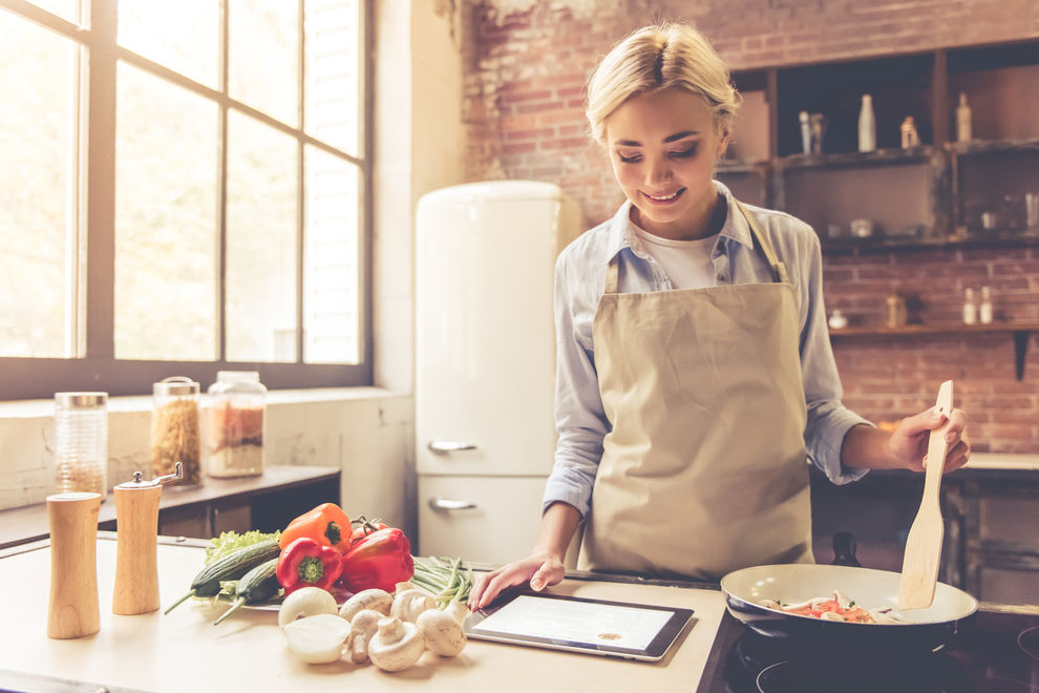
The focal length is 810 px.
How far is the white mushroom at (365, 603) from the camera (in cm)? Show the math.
Edges: (339, 610), (393, 599)
True size: about 5.9 cm
Size in the image = sqrt((393 - 339)^2 + (610 - 599)^2) = 55 px
Depth = focal length * true size / size in the image = 810 * 5.9 / 55 = 86.9 cm
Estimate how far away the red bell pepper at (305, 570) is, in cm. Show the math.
Edges: (276, 566), (343, 566)
True size: about 8.0 cm
Size in the image = 343 - 276 = 67 px
Depth = focal length * true size / size in the image = 810 * 8.0 / 67 = 96.7 cm
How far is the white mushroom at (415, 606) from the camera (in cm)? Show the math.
Edges: (391, 605), (437, 605)
True size: about 4.8 cm
Size in the image = 437 - 391 = 46 px
Depth = focal length * true size / size in the image = 810 * 4.8 / 46 = 84.5 cm
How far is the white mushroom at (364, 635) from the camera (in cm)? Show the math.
Edges: (373, 609), (353, 662)
True size: about 5.6 cm
Size in the image = sqrt((373 - 353)^2 + (662 - 609)^2) = 57 px
Depth = focal length * true size / size in the image = 810 * 5.6 / 57 = 79.6 cm
